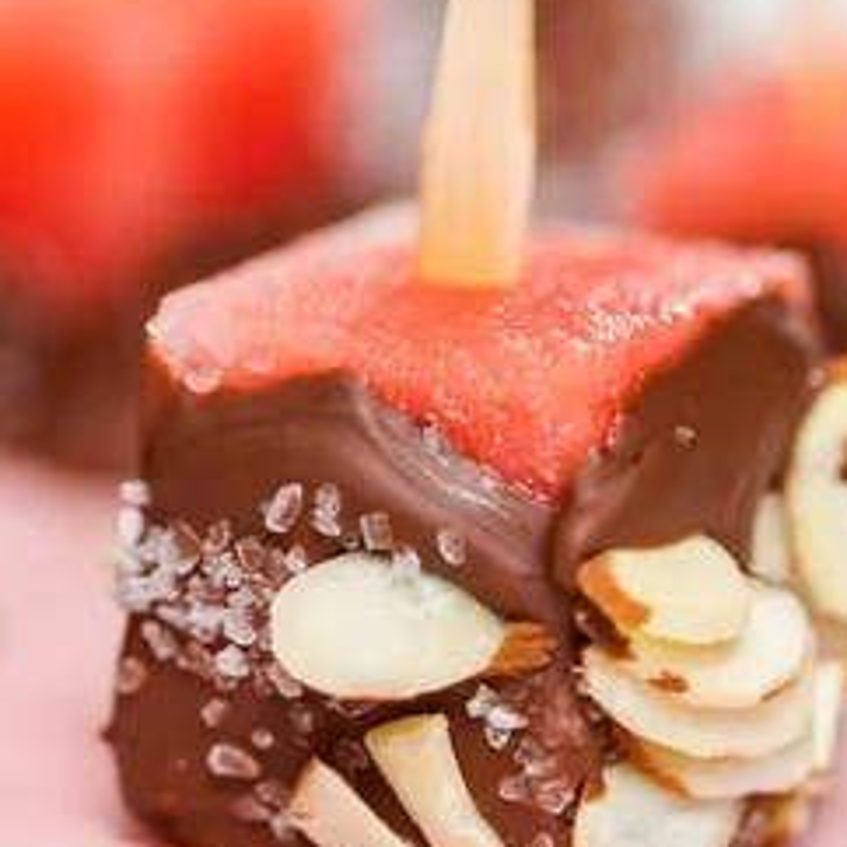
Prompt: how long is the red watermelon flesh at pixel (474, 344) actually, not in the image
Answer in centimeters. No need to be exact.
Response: 4 cm.

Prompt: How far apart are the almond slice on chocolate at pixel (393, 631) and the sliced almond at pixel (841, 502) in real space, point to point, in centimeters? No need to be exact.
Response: 3 cm.

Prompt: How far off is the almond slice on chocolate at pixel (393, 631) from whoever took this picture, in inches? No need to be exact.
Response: 9 in.

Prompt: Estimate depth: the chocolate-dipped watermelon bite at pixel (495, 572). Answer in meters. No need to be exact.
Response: 0.23 m.

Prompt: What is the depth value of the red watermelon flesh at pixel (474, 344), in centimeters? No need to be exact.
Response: 23 cm.

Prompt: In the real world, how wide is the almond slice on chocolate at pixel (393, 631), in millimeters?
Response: 7 mm.

